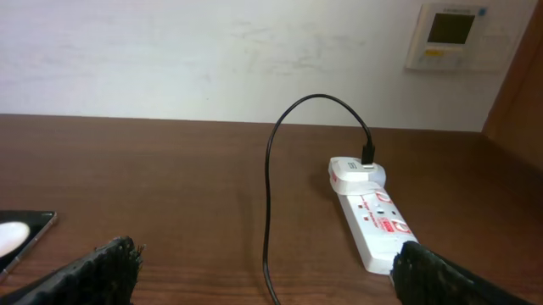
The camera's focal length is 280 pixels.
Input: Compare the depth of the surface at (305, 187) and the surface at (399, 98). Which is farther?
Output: the surface at (399, 98)
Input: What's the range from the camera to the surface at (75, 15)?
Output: 50.7 cm
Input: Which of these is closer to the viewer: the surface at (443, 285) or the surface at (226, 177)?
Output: the surface at (443, 285)
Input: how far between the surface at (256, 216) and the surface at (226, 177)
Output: 9.8 cm
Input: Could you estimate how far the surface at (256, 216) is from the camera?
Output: 36.0 cm
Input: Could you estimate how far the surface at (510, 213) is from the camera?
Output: 39.5 cm
